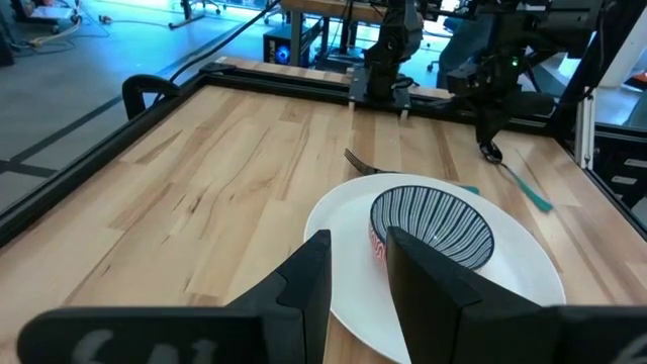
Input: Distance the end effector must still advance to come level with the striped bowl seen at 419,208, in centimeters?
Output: About 24.3 cm along the axis.
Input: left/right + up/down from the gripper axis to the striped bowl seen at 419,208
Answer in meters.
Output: Shift 0.093 m to the right and 0.095 m down.
